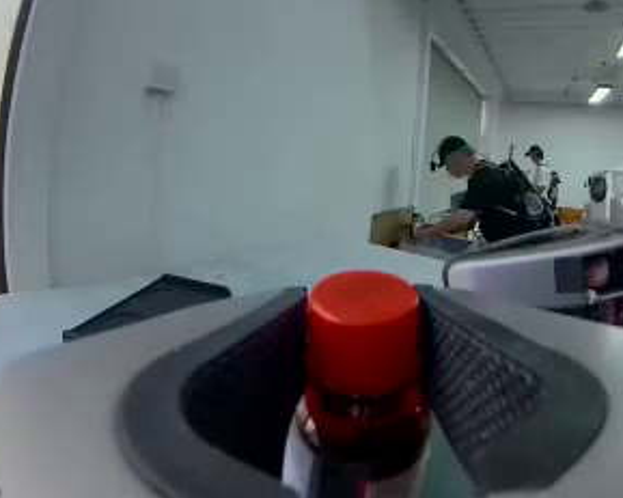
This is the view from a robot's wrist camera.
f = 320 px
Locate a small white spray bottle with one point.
I don't see a small white spray bottle.
